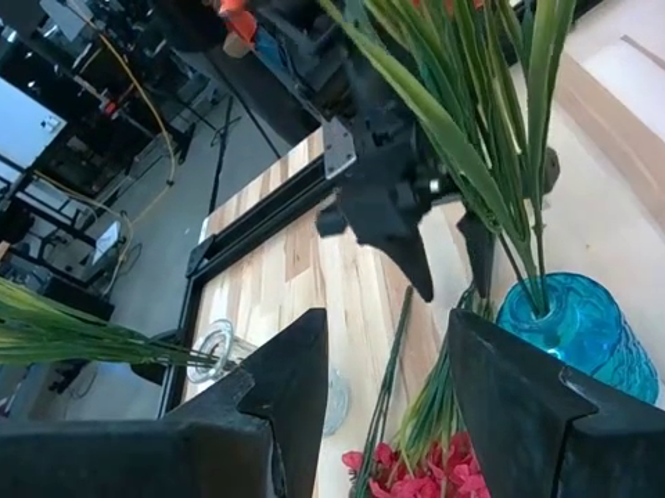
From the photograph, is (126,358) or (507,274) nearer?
(126,358)

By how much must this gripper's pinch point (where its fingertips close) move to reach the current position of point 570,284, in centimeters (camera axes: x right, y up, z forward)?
(10.4, 0.3, 10.9)

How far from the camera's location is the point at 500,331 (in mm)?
90

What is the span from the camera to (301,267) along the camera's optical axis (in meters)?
0.563

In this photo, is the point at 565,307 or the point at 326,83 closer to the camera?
the point at 565,307

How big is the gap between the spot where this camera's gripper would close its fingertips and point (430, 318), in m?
0.287

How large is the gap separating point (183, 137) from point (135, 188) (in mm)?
916

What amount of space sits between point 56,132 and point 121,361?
5.218 m

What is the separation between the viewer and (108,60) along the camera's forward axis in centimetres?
376.0

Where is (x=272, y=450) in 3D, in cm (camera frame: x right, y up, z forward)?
(-0.8, -2.6, 5.8)

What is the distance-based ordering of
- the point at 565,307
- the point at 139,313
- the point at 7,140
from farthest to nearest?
the point at 7,140, the point at 139,313, the point at 565,307

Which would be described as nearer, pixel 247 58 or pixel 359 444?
pixel 359 444

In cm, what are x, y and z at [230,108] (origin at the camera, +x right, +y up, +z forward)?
(-97.1, 134.6, 433.6)

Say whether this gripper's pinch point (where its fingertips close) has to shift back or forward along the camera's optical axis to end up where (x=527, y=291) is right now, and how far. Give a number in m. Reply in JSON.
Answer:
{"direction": "forward", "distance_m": 0.102}

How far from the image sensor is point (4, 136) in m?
4.419

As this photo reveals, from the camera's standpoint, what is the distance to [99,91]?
393.9 cm

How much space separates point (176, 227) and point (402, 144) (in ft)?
11.423

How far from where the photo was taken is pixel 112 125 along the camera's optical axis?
4701 millimetres

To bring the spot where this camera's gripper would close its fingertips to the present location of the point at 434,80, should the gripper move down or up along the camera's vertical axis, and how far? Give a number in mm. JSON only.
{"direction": "up", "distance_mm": 79}

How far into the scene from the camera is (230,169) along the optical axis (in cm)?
348.8

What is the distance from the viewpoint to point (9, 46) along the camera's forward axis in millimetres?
4174

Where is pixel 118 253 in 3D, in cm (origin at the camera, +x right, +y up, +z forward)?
(-187.5, -4.4, 398.3)

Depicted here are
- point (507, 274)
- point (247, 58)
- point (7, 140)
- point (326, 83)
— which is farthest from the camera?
point (7, 140)

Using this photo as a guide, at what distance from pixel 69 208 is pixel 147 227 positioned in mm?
1262

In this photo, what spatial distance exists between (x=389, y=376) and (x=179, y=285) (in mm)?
2751

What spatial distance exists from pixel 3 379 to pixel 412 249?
3670 mm

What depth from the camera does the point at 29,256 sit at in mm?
3426
